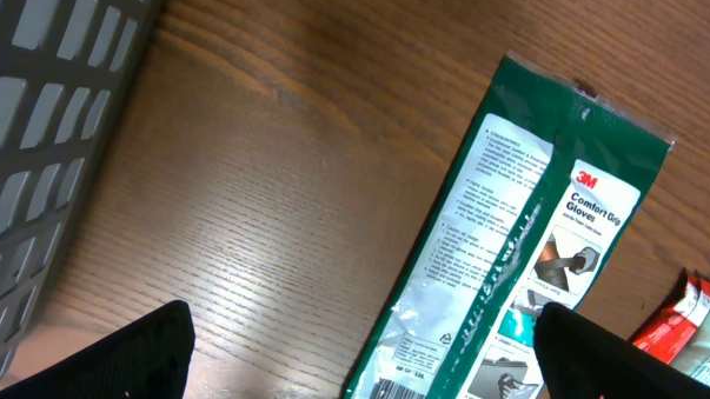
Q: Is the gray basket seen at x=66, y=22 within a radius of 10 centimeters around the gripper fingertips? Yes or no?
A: No
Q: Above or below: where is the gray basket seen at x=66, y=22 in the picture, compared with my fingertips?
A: Above
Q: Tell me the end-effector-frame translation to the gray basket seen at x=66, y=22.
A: Left by 10.4 centimeters, up by 6.6 centimeters, forward by 7.6 centimeters
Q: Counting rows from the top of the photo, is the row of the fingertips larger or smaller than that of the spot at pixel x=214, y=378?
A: Smaller
